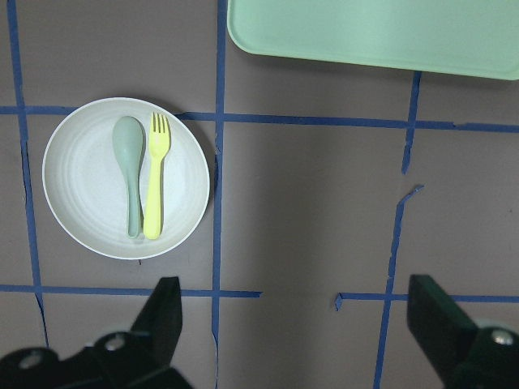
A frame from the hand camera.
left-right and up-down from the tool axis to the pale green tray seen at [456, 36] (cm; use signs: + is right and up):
+21, +16
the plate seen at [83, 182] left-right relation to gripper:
left
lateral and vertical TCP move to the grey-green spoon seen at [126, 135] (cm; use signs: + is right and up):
-18, +5
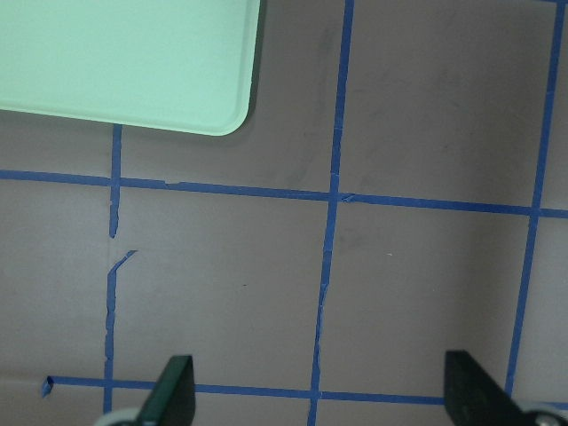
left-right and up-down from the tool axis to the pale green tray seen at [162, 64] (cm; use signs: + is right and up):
-15, +19
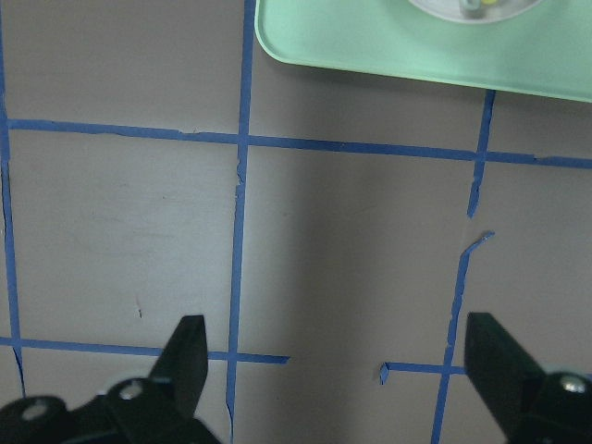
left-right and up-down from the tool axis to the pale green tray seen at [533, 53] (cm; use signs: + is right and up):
+20, +14
